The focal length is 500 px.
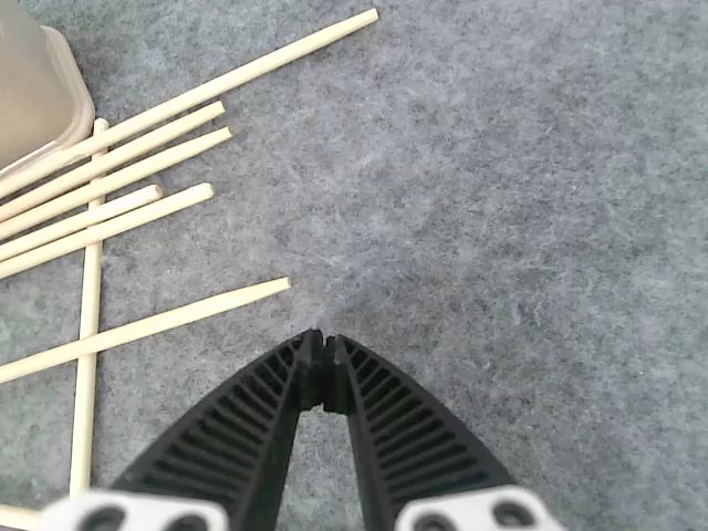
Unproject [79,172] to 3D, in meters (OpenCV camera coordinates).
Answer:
(-0.109, -0.036, 0.191)

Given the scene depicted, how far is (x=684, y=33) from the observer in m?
0.172

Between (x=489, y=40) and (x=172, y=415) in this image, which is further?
(x=489, y=40)

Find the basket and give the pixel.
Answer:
[28, 100]

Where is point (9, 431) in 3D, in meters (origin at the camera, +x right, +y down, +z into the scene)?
(-0.122, 0.057, 0.170)

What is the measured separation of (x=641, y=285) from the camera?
15.0 centimetres

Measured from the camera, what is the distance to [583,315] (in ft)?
0.494

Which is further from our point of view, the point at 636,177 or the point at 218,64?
the point at 218,64

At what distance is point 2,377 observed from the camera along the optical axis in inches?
6.88

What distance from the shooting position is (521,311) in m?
0.154

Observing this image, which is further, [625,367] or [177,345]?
[177,345]

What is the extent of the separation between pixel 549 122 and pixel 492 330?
0.075 metres

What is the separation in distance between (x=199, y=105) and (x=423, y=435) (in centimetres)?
15.8

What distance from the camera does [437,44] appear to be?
18.7 centimetres

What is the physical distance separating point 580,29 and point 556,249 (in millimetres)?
84

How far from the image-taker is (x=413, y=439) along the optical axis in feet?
0.311

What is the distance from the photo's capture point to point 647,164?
16.1 cm

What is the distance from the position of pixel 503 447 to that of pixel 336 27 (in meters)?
0.160
